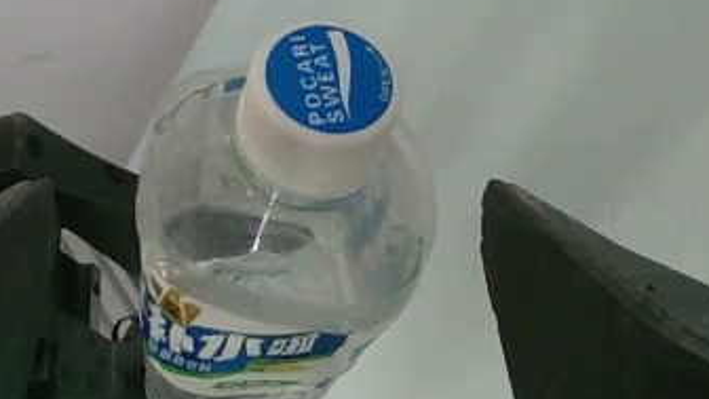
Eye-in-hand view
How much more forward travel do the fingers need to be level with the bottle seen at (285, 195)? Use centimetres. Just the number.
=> 1.4
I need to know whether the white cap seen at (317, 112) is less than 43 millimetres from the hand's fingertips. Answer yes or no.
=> yes
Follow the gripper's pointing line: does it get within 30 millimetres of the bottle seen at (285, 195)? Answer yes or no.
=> yes
